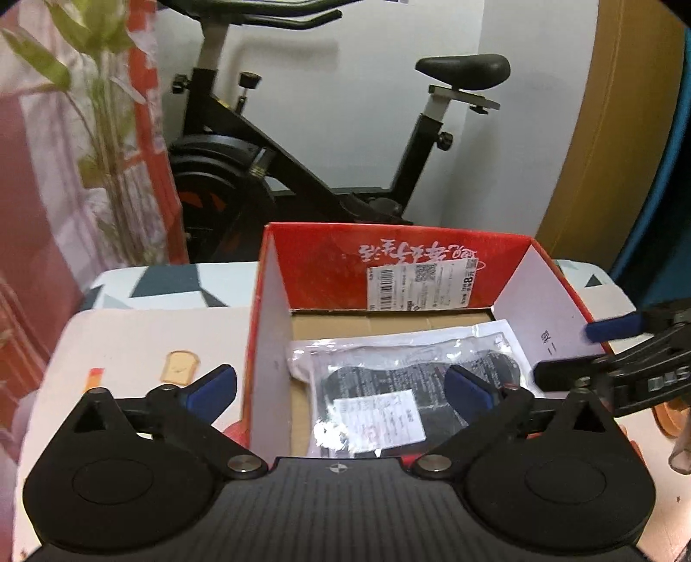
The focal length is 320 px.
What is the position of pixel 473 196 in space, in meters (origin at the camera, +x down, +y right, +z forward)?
(-0.335, 0.456, 1.007)

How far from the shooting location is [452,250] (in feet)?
1.099

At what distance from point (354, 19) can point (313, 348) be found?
996mm

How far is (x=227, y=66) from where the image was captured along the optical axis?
31.10 inches

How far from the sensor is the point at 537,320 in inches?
12.50

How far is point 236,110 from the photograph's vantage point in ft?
2.213

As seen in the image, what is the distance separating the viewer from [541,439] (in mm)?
61

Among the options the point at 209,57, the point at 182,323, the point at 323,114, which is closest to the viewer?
the point at 182,323

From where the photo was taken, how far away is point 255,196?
0.808 m

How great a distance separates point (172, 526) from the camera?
39 mm

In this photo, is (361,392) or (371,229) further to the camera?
(371,229)

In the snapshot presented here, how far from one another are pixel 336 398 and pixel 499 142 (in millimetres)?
912

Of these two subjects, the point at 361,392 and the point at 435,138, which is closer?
the point at 361,392

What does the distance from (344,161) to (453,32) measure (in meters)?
0.621

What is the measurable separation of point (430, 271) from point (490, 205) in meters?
0.715

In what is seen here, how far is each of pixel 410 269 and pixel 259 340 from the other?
0.197 metres

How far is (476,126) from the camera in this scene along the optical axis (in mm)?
926

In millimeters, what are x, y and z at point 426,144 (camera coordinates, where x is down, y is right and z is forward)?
(-396, 227, 772)

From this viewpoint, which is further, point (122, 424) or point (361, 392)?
point (361, 392)

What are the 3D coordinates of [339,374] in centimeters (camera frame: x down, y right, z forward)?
(7.3, -0.1, 28.7)

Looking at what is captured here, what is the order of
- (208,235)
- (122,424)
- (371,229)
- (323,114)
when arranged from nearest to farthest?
(122,424) → (371,229) → (208,235) → (323,114)

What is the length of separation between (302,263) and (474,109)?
740mm

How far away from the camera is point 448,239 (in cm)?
32.6
